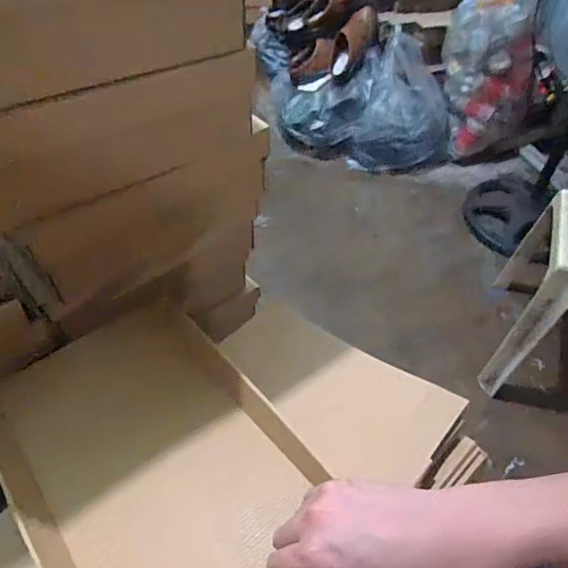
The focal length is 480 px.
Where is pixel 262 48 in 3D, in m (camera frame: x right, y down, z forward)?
(-0.080, -0.916, 1.950)

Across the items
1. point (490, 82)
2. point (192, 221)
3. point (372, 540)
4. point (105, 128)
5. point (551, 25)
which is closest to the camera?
point (372, 540)

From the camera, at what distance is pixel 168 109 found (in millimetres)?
679

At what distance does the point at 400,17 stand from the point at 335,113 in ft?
1.202

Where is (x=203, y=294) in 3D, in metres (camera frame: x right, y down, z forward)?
(-0.134, 0.018, 0.824)

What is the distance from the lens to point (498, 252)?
1515 mm

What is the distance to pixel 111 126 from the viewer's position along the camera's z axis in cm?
66.5

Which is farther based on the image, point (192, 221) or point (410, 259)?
point (410, 259)

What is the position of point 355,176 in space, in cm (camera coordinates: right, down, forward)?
(25.6, -38.0, 173.6)

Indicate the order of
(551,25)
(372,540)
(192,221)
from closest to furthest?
(372,540) → (192,221) → (551,25)

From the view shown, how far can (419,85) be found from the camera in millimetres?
1595

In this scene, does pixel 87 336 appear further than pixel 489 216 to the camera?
No

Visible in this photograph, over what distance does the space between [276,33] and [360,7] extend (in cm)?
37.8

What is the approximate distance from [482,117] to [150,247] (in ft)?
4.657

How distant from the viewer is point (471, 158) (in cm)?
179.7

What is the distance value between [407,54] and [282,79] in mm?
520

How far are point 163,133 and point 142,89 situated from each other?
59 millimetres

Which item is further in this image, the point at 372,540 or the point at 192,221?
the point at 192,221

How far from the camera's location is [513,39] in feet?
4.874

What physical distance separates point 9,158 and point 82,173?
0.273ft

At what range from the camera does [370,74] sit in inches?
66.92

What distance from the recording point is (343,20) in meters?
1.658

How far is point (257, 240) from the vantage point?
159.5 centimetres
